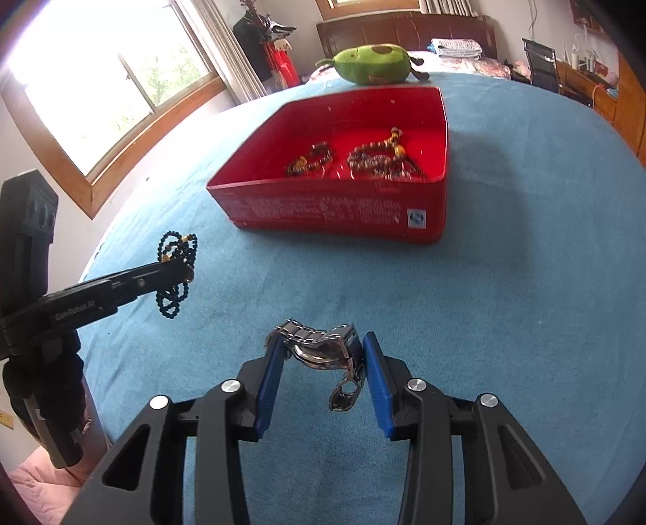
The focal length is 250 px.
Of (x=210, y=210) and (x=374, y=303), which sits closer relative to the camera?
(x=374, y=303)

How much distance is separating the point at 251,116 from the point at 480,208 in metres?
0.642

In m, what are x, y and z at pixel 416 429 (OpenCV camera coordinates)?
(0.029, 0.048, 0.062)

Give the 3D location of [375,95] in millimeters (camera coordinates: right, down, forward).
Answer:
(77, -263, 285)

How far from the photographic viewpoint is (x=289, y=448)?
0.152 m

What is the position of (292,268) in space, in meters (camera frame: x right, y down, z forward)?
(-0.029, -0.007, 0.234)

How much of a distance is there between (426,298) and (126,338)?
384 mm

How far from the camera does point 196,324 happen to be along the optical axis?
23.8 centimetres

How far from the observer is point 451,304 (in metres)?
0.170

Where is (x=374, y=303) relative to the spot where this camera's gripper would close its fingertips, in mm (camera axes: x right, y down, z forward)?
(40, -15, 63)

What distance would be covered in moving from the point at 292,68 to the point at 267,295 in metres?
2.474

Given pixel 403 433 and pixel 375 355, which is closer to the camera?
pixel 403 433

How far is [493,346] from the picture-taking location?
14.4 centimetres

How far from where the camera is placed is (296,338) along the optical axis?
117mm

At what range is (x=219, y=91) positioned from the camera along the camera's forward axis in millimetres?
1479

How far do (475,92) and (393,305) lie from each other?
0.502m

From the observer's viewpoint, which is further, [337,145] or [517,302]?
[337,145]

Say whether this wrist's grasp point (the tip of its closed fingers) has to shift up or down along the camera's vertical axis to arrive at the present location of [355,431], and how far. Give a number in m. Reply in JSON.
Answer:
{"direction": "down", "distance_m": 0.071}

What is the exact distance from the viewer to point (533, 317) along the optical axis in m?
0.139

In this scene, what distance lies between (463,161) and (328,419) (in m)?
0.303

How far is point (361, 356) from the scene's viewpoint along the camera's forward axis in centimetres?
11.4

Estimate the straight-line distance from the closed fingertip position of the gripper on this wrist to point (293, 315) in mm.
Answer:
84

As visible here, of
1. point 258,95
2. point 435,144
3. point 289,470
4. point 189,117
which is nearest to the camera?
point 289,470

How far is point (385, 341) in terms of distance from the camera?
17.5 cm

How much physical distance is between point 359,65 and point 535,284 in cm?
55.6

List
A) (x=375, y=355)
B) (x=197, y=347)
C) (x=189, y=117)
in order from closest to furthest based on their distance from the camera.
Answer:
1. (x=375, y=355)
2. (x=197, y=347)
3. (x=189, y=117)

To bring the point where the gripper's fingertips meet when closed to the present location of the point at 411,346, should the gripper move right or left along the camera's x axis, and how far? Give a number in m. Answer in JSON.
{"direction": "right", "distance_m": 0.063}
